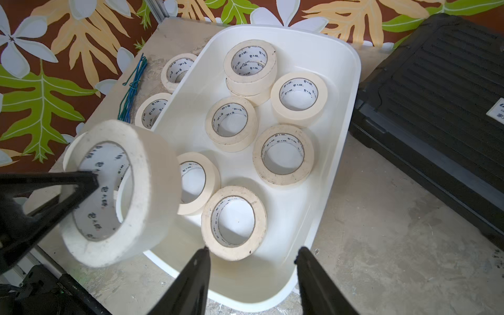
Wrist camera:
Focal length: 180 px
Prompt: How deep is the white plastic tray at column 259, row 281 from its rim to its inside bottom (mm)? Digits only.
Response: 89

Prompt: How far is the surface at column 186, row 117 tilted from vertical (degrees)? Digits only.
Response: 11

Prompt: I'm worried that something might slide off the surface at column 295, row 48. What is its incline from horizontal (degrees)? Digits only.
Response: 79

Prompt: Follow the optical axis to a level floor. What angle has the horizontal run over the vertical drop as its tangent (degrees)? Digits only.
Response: 23

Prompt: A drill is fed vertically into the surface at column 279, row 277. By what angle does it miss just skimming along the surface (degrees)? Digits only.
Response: 9

